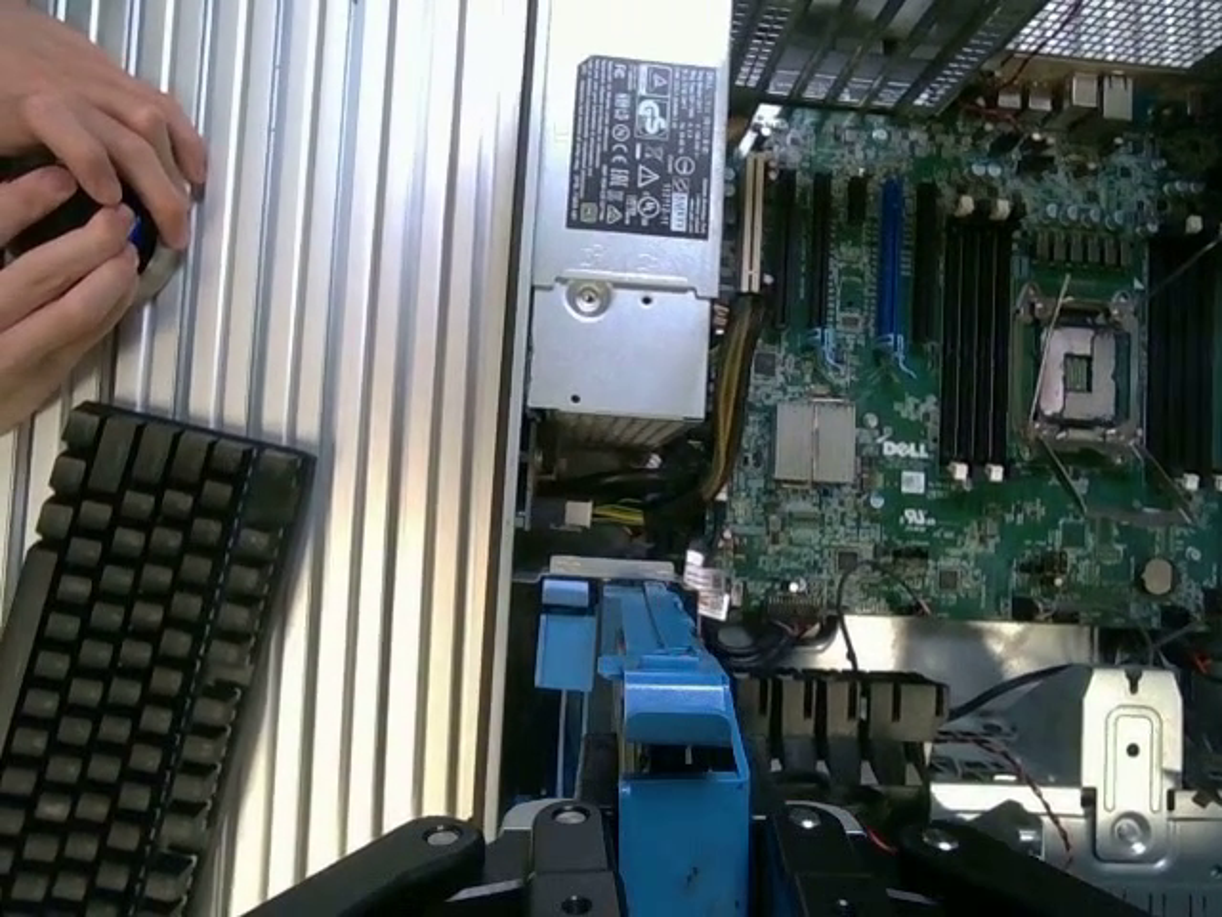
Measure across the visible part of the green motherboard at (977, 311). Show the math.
Physical size ≈ 28.2 cm
Edge pixels: (964, 619), (986, 119)
Size in the image = √((986 - 964)² + (619 - 119)²) = 500 px
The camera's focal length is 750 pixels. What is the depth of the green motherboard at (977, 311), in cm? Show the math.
Depth = focal length · physical size / size in the image = 750 · 28.2 / 500 = 42.3 cm
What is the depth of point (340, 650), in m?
0.413
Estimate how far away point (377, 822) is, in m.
0.413
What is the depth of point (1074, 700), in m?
0.339
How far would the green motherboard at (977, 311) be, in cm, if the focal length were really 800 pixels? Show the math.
Depth = focal length · physical size / size in the image = 800 · 28.2 / 500 = 45.1 cm
